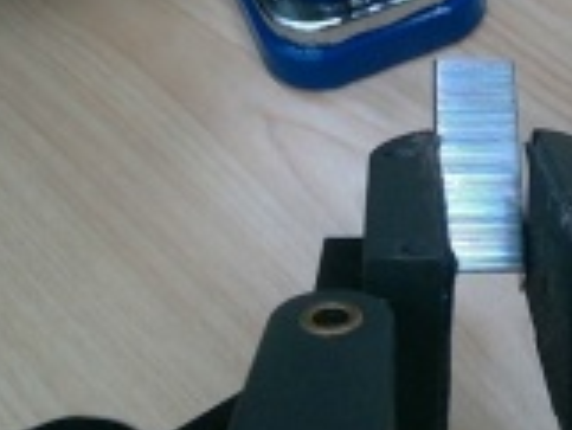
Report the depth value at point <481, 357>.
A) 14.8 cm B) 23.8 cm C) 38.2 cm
A
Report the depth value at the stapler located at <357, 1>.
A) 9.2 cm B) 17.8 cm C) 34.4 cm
B
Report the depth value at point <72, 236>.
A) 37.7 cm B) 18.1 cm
B
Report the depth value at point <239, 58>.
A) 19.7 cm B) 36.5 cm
A
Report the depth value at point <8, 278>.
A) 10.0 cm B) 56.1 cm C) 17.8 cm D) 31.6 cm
C
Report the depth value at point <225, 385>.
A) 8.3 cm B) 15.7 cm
B
